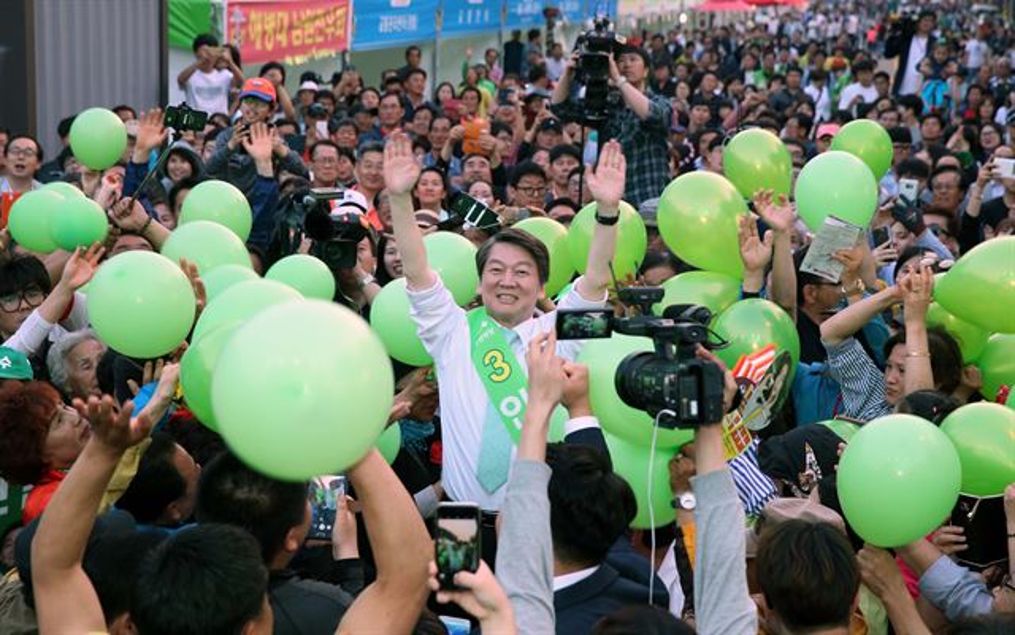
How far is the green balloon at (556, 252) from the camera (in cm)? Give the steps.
Edges: (520, 220), (558, 294)
True size ≈ 36.3 cm
Apparent size = sqrt((558 - 520)^2 + (294 - 220)^2) = 83 px
Focal length ≈ 1330 px
Distance = focal length * true size / apparent size = 1330 * 36.3 / 83 = 581.7 cm
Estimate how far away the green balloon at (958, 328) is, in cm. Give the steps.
Edges: (926, 317), (983, 350)
True size ≈ 25.3 cm
Apparent size = sqrt((983 - 926)^2 + (350 - 317)^2) = 66 px
Distance = focal length * true size / apparent size = 1330 * 25.3 / 66 = 509.8 cm
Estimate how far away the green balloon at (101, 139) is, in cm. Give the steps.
Edges: (98, 107), (98, 170)
True size ≈ 32.5 cm
Apparent size = 170 - 107 = 63 px
Distance = focal length * true size / apparent size = 1330 * 32.5 / 63 = 686.1 cm
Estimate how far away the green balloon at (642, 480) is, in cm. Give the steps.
Edges: (608, 432), (635, 529)
True size ≈ 29.8 cm
Apparent size = sqrt((635 - 608)^2 + (529 - 432)^2) = 101 px
Distance = focal length * true size / apparent size = 1330 * 29.8 / 101 = 392.4 cm
